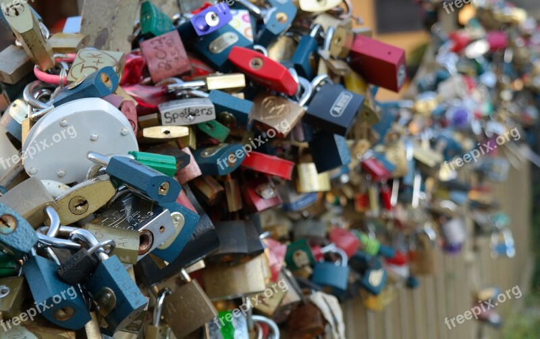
please estimate depth for the large padlock near (55,294)
Give it in millimetres. A rough figure will do.
Answer:
540
Estimate the true distance between the rectangular padlock near (95,63) and the large padlock near (55,294). Give it in millimetres. A rough figure will do.
Answer:
203
Looking at this picture, how long is the padlock near (113,289)? Give it in millimetres. A rough figure will do.
Answer:
62
